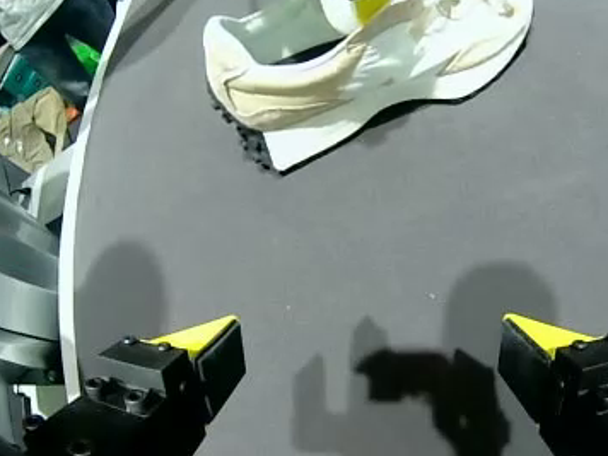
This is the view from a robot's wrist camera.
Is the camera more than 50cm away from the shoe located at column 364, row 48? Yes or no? no
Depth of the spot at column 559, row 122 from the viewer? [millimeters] 222
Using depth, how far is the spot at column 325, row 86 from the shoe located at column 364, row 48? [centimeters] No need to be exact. 4
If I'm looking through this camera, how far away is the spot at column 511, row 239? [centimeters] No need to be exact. 21
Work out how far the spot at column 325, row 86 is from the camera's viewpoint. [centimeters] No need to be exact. 22
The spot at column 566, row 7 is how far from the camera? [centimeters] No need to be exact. 25
